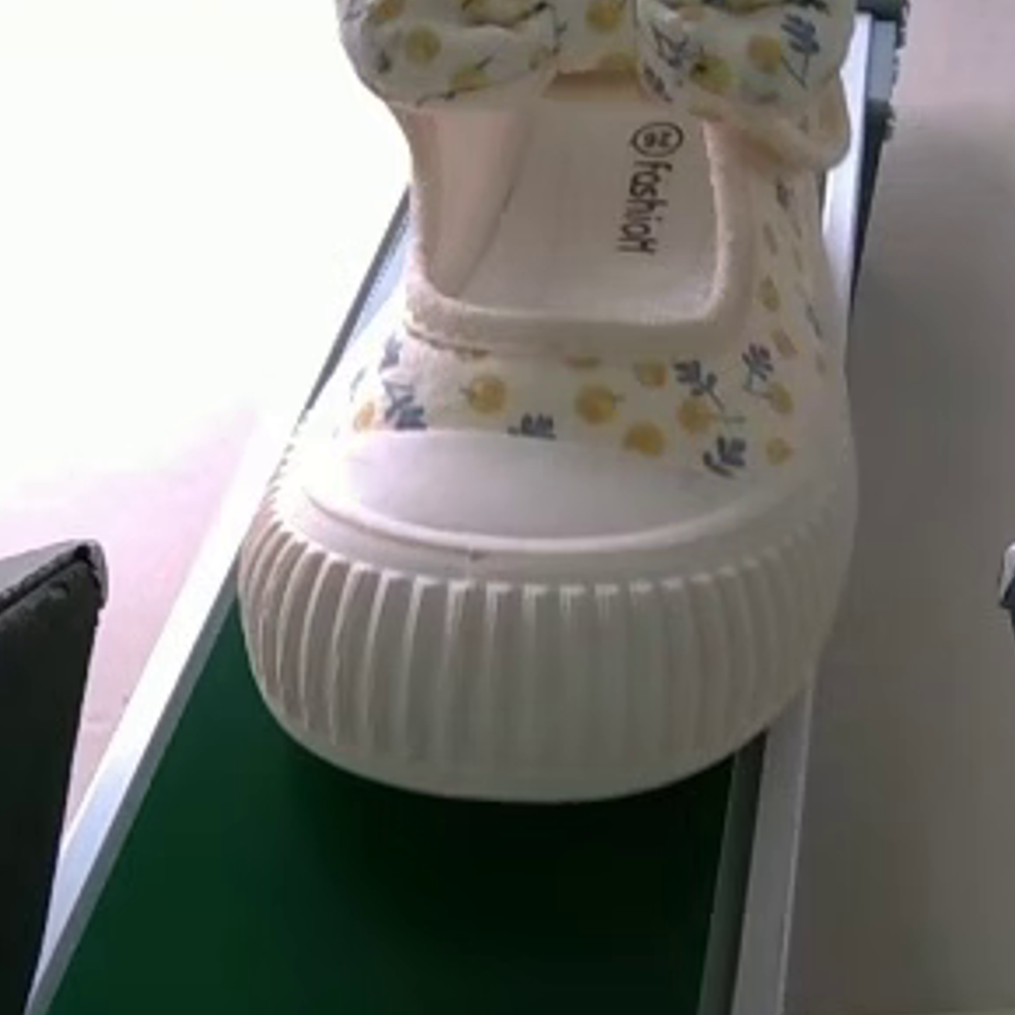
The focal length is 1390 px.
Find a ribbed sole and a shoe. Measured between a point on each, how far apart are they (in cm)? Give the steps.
Ribbed sole: at (425, 677), depth ~ 13.9 cm
Shoe: at (551, 540), depth ~ 14.0 cm
Offset in the image plane ~ 1.9 cm
Depth offset = 14.0 - 13.9 = 0.1 cm
Total distance = sqrt(offset in the image plane**2 + depth offset**2) = sqrt(1.9**2 + 0.1**2) = 1.9 cm
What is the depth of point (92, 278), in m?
0.366
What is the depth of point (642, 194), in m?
0.166
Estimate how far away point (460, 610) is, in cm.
13.7
